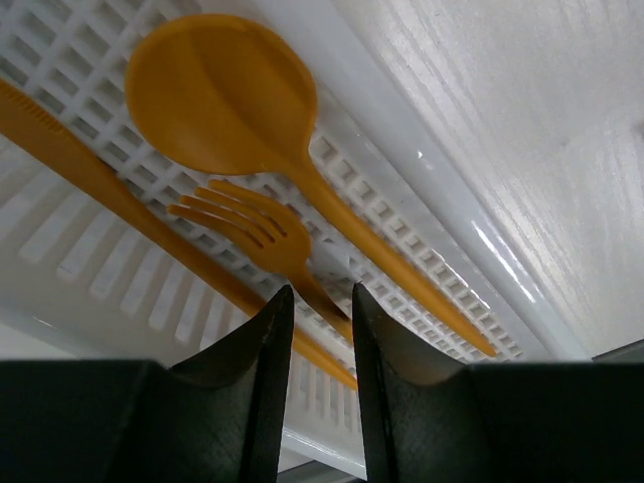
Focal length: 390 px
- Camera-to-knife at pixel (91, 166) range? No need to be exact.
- The knife at pixel (91, 166) is at a depth of 105 millimeters.
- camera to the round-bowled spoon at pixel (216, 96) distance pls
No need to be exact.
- The distance between the lens and the round-bowled spoon at pixel (216, 96) is 96 millimeters.
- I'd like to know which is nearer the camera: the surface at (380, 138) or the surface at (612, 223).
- Of the surface at (380, 138) and the surface at (612, 223), the one in front from the camera's view is the surface at (380, 138).
